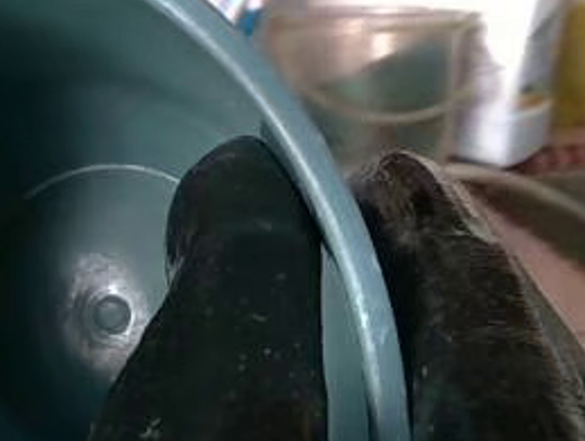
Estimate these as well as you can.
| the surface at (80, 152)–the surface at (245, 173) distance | 6.6 cm |
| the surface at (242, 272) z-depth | 6.8 cm |
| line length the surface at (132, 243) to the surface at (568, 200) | 49.1 cm |
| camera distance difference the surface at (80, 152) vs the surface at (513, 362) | 7.3 cm |
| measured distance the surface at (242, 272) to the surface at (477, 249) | 2.1 cm |
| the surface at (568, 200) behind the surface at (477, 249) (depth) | 51.5 cm |
